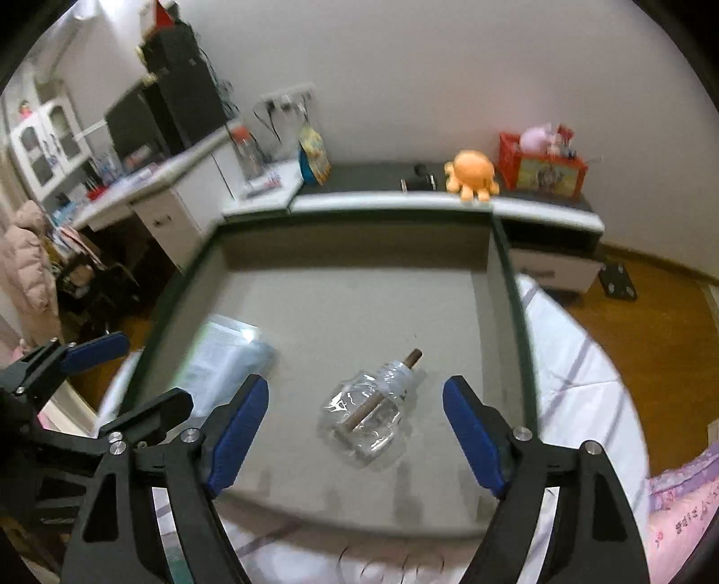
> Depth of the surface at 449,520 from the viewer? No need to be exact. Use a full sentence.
From where the picture was taken, the surface at 449,520 is about 12cm away.
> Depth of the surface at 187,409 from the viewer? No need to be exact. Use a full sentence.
From where the picture was taken, the surface at 187,409 is about 11cm away.
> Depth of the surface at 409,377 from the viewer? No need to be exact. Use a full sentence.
From where the picture was taken, the surface at 409,377 is about 17cm away.
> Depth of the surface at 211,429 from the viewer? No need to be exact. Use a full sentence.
From where the picture was taken, the surface at 211,429 is about 7cm away.
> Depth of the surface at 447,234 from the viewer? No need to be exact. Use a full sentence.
From where the picture was taken, the surface at 447,234 is about 22cm away.
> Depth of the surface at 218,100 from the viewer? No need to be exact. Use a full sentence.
From where the picture was taken, the surface at 218,100 is about 82cm away.
